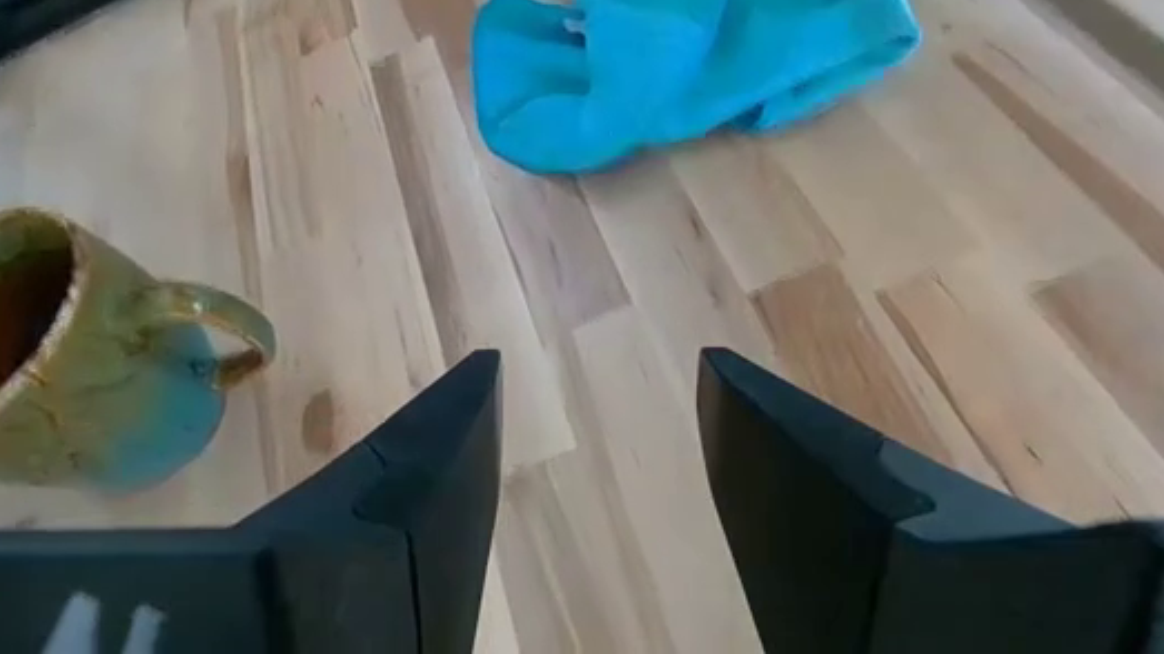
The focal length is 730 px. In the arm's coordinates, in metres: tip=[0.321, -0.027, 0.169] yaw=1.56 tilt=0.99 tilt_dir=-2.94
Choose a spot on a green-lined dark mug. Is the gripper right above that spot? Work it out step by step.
Green-lined dark mug: pixel (41, 377)
Where the gripper would land: (732, 589)
Gap right in the picture ≈ -0.213 m
Gap up in the picture ≈ 0.057 m
Picture right, in the arm's axes = (cos(yaw), sin(yaw)) = (cos(1.56), sin(1.56)) = (0.011, 1.000)
Picture up, in the arm's axes = (-sin(yaw), cos(yaw)) = (-1.000, 0.011)
Move = gap right · picture right + gap up · picture up = -0.213 · (0.011, 1.000) + 0.057 · (-1.000, 0.011) = (-0.059, -0.212) m
New position = tip + move = (0.321, -0.027) + (-0.059, -0.212) = (0.262, -0.239) m
Distance to move = √((-0.059)² + (-0.212)²) = 0.220 m
Lined up (within 0.02 m)? 0.220 ≥ 0.02, so no
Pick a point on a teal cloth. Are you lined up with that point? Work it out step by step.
Teal cloth: pixel (737, 18)
Where the gripper would land: (732, 589)
Gap right in the picture ≈ 0.041 m
Gap up in the picture ≈ 0.249 m
Picture right, in the arm's axes = (cos(yaw), sin(yaw)) = (cos(1.56), sin(1.56)) = (0.011, 1.000)
Picture up, in the arm's axes = (-sin(yaw), cos(yaw)) = (-1.000, 0.011)
Move = gap right · picture right + gap up · picture up = 0.041 · (0.011, 1.000) + 0.249 · (-1.000, 0.011) = (-0.249, 0.044) m
New position = tip + move = (0.321, -0.027) + (-0.249, 0.044) = (0.072, 0.017) m
Distance to move = √((-0.249)² + 0.044²) = 0.253 m
Lined up (within 0.02 m)? 0.253 ≥ 0.02, so no
